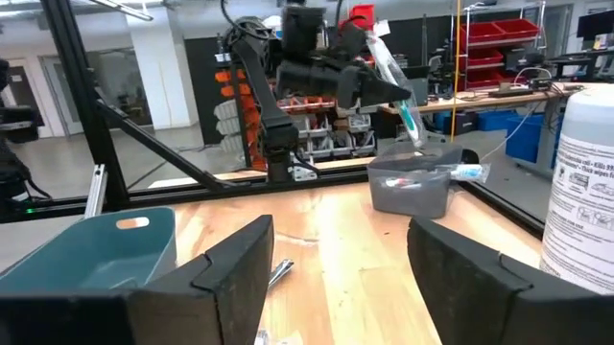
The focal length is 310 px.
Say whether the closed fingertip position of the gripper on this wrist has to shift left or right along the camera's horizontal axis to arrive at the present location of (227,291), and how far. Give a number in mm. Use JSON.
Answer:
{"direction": "left", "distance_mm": 27}

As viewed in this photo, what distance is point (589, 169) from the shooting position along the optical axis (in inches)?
8.64

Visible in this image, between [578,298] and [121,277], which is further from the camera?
[121,277]

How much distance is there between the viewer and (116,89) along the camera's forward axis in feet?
15.042

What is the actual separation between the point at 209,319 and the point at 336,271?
369 millimetres

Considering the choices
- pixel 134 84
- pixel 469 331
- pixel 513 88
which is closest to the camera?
pixel 469 331

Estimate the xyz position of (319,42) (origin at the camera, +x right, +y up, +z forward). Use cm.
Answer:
(1.8, 20.8, 48.8)

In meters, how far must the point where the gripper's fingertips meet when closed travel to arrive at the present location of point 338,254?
0.350

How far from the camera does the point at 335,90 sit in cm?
48.0

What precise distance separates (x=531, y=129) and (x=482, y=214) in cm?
297.7

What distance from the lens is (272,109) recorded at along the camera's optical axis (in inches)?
26.02

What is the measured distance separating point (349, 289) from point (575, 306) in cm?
34.7

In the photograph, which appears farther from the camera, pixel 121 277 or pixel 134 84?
pixel 134 84

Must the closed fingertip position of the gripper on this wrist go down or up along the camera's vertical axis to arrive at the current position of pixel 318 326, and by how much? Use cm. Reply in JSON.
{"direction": "down", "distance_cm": 14.1}

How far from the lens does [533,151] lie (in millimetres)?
2832

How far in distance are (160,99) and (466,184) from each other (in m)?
5.025

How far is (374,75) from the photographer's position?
1.501 ft

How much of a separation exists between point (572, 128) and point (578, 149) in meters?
0.017

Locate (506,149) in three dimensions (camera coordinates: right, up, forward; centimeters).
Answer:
(205.5, 26.0, 320.0)

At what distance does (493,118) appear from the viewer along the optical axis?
3655 millimetres

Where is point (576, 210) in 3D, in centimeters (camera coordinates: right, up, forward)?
(20.4, -2.8, 23.3)

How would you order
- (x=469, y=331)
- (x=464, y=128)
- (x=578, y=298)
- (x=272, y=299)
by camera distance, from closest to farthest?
(x=578, y=298), (x=469, y=331), (x=272, y=299), (x=464, y=128)

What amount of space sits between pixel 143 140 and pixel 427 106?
1.962m

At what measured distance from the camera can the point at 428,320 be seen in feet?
1.035

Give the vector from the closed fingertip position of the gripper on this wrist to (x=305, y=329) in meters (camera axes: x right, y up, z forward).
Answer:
(-0.014, -0.143, 0.211)

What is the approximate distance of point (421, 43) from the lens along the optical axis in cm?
444.4

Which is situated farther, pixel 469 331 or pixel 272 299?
pixel 272 299
